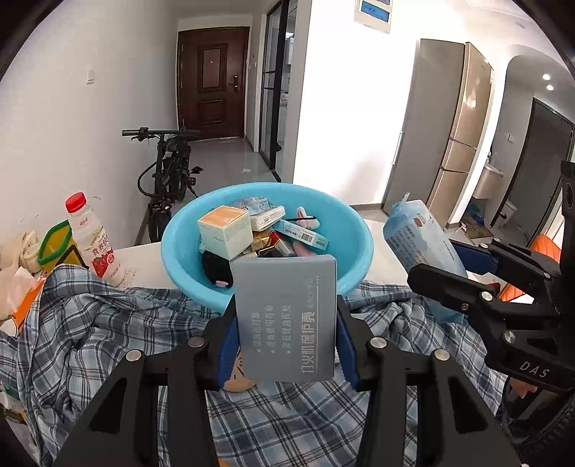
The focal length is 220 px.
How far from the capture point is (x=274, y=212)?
0.390m

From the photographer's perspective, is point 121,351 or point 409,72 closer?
point 121,351

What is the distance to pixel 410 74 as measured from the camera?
117.9 centimetres

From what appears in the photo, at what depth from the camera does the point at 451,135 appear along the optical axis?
109.6 cm

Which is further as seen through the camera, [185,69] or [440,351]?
[185,69]

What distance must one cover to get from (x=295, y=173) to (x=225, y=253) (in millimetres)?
1402

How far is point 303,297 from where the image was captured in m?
0.096

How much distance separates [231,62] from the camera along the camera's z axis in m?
2.714

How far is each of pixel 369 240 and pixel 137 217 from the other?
69.28 inches

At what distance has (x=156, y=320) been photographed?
0.880ft

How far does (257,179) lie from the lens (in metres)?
2.390

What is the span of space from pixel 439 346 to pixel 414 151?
169.8 centimetres

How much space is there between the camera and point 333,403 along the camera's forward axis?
23.0 cm

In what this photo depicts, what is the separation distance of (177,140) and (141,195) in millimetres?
580

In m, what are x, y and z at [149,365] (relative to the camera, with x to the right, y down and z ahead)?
(-0.053, 0.047, 0.063)

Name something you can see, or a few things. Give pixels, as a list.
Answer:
- basin (179, 251)

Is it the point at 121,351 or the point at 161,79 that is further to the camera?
the point at 161,79

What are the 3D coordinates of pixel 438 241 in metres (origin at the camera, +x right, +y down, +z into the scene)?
(0.091, -0.001, 0.110)
